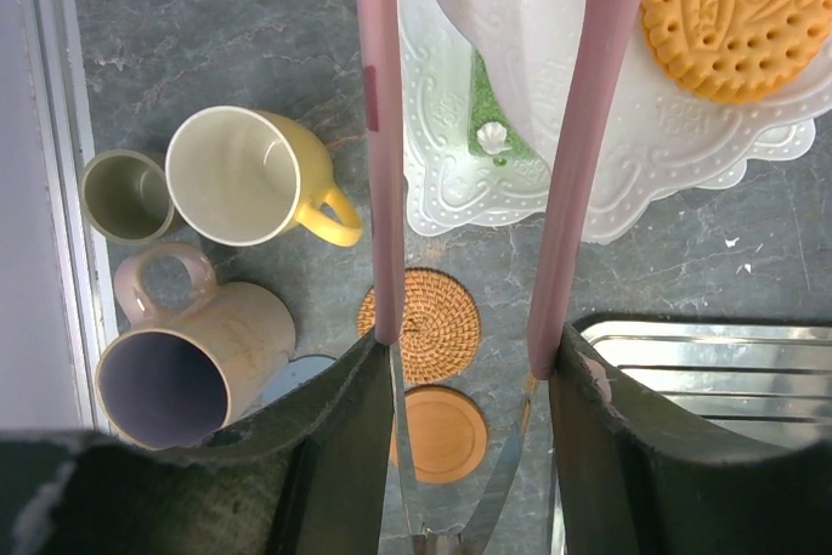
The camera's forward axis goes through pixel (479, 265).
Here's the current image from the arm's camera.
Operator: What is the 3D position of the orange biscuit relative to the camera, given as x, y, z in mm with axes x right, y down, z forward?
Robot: [64, -58, 127]
